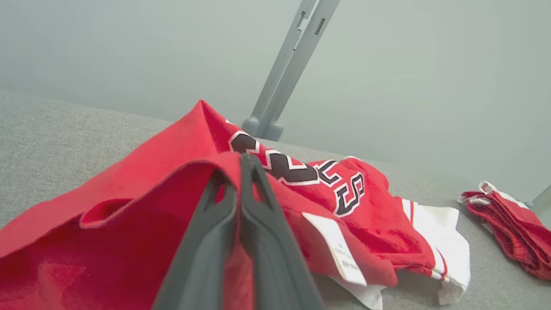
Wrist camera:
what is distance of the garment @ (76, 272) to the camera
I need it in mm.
161 mm.
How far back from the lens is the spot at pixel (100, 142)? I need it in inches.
Approximately 10.8 in.
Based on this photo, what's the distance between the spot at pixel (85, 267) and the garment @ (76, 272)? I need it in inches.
Around 0.2 in.
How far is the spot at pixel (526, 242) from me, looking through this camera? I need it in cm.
Roughly 42.6 cm from the viewpoint.
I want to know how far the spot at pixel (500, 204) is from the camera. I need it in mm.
Approximately 458 mm.
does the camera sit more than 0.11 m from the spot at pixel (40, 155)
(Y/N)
Y
